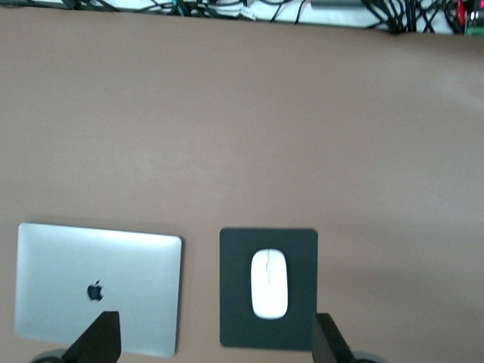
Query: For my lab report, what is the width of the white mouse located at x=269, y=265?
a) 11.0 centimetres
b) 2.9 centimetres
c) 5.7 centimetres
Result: c
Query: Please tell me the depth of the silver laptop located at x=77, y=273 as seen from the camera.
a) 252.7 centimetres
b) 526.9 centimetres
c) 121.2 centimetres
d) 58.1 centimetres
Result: d
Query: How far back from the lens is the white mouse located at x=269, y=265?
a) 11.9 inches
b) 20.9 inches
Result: b
